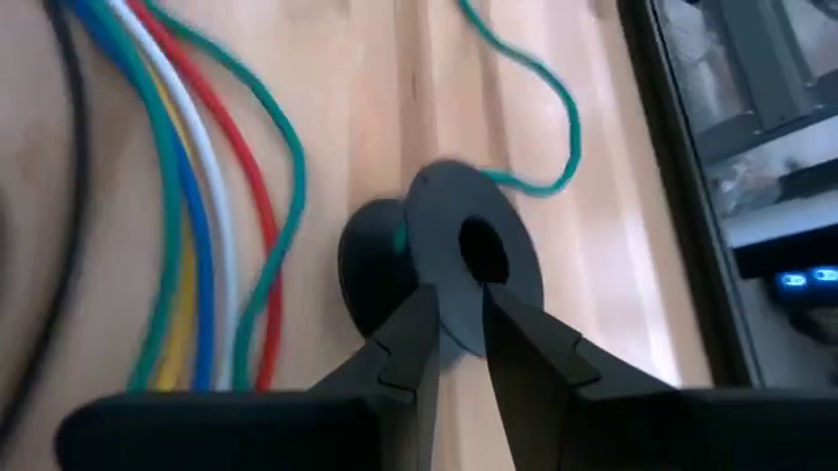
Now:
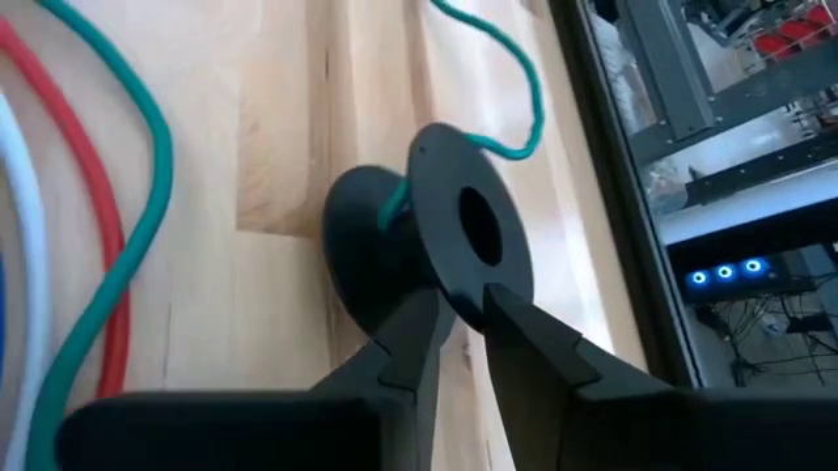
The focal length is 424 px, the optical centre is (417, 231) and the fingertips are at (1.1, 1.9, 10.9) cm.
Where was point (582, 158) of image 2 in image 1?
[645, 158]
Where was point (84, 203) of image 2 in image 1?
[252, 209]
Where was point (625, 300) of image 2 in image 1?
[687, 303]
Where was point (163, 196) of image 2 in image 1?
[301, 204]
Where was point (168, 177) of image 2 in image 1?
[304, 188]
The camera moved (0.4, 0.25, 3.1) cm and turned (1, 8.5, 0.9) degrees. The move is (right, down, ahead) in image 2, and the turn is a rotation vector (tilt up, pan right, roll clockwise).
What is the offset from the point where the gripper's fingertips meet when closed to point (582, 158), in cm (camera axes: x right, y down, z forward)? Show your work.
Match in image 1: (645, 158)
Lens distortion: small, but the parallax is too slight for a reliable depth
Estimated depth ≈ 27.3 cm
Right of the camera = (x − centre x) × depth / focal length = (582 − 417) × 27.3 / 424 = 10.6 cm
Down from the camera = (y − centre y) × depth / focal length = (158 − 231) × 27.3 / 424 = -4.7 cm
From the fingertips = (right, down, depth) − fingertips = (10.6, -4.7, 27.3) − (1.1, 1.9, 10.9) = (9.5, -6.6, 16.4) cm
Between the fingers? no
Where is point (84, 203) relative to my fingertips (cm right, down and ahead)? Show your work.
Match in image 1: (252, 209)
Lens distortion: small
Without the rotation = (252, 209) rotated by (-1, -8.5, -0.9) degrees = (174, 218)
Parallax in x = 174 − 84 = 90 px
Pixels from centre = 174 − 417 = -243 px
Depth = (focal length × move right − pixels from centre × move ahead) / parallax = (424 × 0.4 − (-243) × 3.1) / 90 = (169.6 − (-753.3)) / 90 = 922.9 / 90 = 10.3 cm
Right of the camera = (x − centre x) × depth / focal length = (84 − 417) × 10.3 / 424 = -8.1 cm
Down from the camera = (y − centre y) × depth / focal length = (203 − 231) × 10.3 / 424 = -0.7 cm
From the fingertips = (right, down, depth) − fingertips = (-8.1, -0.7, 10.3) − (1.1, 1.9, 10.9) = (-9.2, -2.6, -0.6) cm
Between the fingers? no
